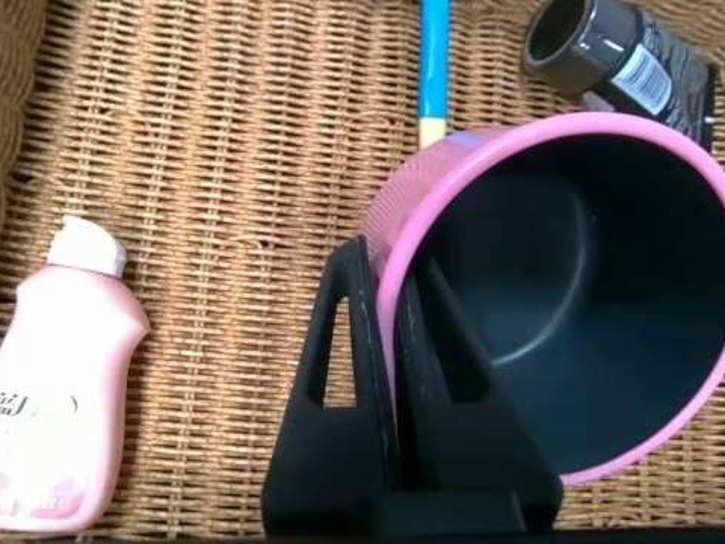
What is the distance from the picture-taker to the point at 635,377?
119 mm

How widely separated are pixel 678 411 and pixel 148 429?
0.192 metres

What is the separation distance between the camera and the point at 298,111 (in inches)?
9.68

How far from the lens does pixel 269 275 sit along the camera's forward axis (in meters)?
0.230

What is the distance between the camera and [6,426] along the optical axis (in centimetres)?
16.7

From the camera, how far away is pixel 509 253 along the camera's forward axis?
5.41 inches

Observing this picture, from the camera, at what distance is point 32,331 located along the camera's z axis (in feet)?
0.575

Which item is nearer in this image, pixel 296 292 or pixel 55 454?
pixel 55 454

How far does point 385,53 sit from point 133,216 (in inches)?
6.14

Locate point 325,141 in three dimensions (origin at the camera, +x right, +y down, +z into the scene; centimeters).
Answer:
(-1.9, -6.6, 24.7)

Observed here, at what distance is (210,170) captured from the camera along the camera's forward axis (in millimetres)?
231

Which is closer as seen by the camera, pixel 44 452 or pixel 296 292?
pixel 44 452

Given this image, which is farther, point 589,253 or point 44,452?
point 44,452

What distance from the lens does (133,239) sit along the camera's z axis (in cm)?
21.7

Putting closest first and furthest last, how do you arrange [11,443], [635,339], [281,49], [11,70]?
[635,339] → [11,443] → [11,70] → [281,49]

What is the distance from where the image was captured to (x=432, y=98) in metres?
0.257

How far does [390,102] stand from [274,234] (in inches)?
3.78

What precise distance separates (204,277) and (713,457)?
284 mm

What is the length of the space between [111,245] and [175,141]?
65 mm

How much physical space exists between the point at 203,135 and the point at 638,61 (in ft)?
0.714

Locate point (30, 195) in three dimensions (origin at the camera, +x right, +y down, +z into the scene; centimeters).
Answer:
(-14.9, -3.4, 20.9)

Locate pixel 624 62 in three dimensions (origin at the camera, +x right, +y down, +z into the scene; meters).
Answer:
(0.129, -0.103, 0.245)

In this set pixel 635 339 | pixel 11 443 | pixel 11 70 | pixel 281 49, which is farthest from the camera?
pixel 281 49
